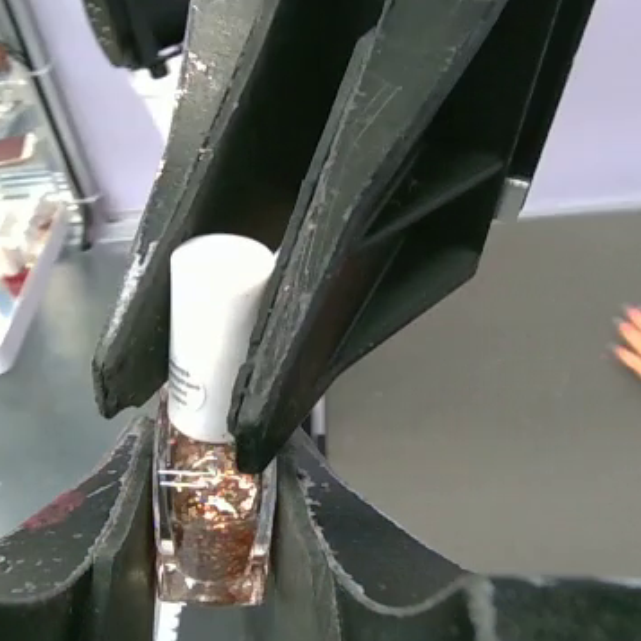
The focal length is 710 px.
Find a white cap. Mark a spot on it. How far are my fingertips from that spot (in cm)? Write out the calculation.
Where the fingertips would meet: pixel (221, 431), depth ≈ 14.9 cm
White cap: pixel (221, 272), depth ≈ 9.9 cm
Ahead = object depth - fingertip depth = 9.9 - 14.9 = -5.0 cm
Right of the fingertips ≈ 0.1 cm
Down from the fingertips ≈ -2.9 cm
Straight-line distance = √(ahead² + right² + down²) = √((-5.0)² + 0.1² + (-2.9)²) = 5.8 cm
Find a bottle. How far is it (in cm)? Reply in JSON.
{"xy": [216, 509], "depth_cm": 11.3}
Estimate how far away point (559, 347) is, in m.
0.665
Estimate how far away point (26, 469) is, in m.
0.673
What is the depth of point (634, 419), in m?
0.600
